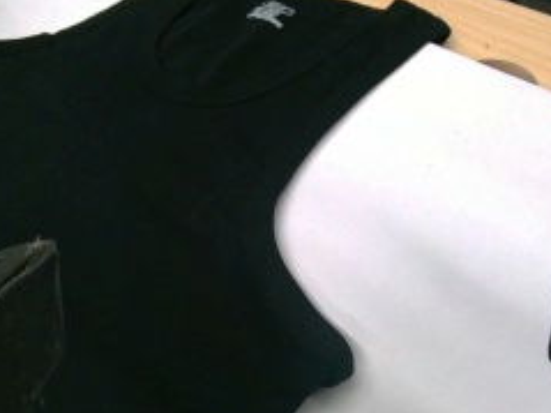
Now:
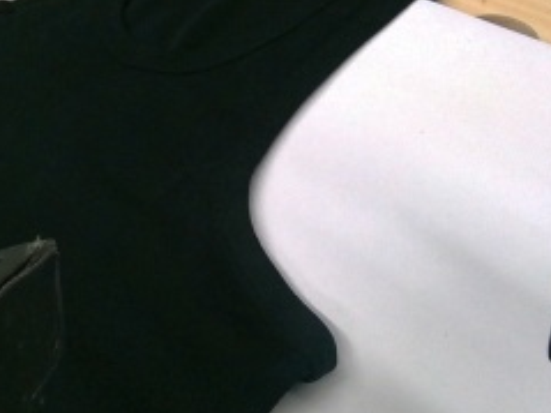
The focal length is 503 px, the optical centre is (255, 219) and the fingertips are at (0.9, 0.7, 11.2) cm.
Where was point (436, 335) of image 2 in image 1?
[442, 349]
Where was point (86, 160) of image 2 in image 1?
[124, 183]
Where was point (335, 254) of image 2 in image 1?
[351, 275]
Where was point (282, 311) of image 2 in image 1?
[304, 323]
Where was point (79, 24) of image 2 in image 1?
[116, 58]
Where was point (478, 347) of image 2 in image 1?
[480, 360]
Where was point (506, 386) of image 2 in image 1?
[505, 395]
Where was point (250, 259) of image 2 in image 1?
[275, 276]
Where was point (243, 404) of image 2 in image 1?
[269, 406]
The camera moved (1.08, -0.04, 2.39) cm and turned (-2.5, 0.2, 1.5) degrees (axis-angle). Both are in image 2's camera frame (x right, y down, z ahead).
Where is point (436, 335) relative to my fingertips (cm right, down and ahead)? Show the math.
Same point in image 1: (442, 349)
Lens distortion: small
With the camera's turn undone = (442, 349) rotated by (2.5, -0.2, -1.5) degrees = (441, 321)
Shift in y = 321 - 335 = -14 px
Pixels from centre = 321 - 219 = 102 px
Depth = (focal length * move down - pixels from centre * move ahead) / shift = (503 * (-0.04) - 102 * 2.39) / (-14) = (-20.12 - 243.78) / (-14) = -263.9 / (-14) = 18.8 cm
Right of the camera = (x - centre x) * depth / focal length = (436 - 255) * 18.8 / 503 = 6.8 cm
Down from the camera = (y - centre y) * depth / focal length = (335 - 219) * 18.8 / 503 = 4.3 cm
Offset = (right, down, depth) - fingertips = (6.8, 4.3, 18.8) - (0.9, 0.7, 11.2) = (5.9, 3.6, 7.6) cm
Between the fingers? no
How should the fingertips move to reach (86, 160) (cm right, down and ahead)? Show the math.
Same point in image 1: (124, 183)
Lens distortion: small
With the camera's turn undone = (124, 183) rotated by (2.5, -0.2, -1.5) degrees = (120, 164)
Shift in x = 120 - 86 = 34 px
Pixels from centre = 120 - 255 = -135 px
Depth = (focal length * move right - pixels from centre * move ahead) / shift = (503 * 1.08 - (-135) * 2.39) / 34 = (543.24 - (-322.65)) / 34 = 865.89 / 34 = 25.5 cm
Right of the camera = (x - centre x) * depth / focal length = (86 - 255) * 25.5 / 503 = -8.6 cm
Down from the camera = (y - centre y) * depth / focal length = (160 - 219) * 25.5 / 503 = -3.0 cm
Offset = (right, down, depth) - fingertips = (-8.6, -3.0, 25.5) - (0.9, 0.7, 11.2) = (-9.5, -3.7, 14.3) cm
Between the fingers? no
